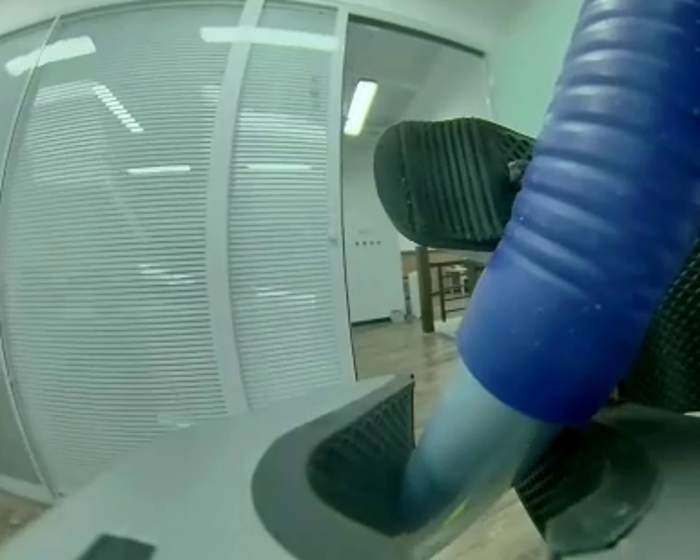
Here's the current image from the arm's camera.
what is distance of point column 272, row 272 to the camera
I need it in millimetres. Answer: 1150 mm
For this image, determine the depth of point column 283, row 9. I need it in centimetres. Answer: 107.2 cm
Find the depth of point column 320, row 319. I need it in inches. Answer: 46.7 in
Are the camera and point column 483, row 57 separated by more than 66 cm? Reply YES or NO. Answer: YES
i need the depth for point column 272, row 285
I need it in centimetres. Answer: 115.1 cm
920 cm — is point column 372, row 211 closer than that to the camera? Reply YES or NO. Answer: YES
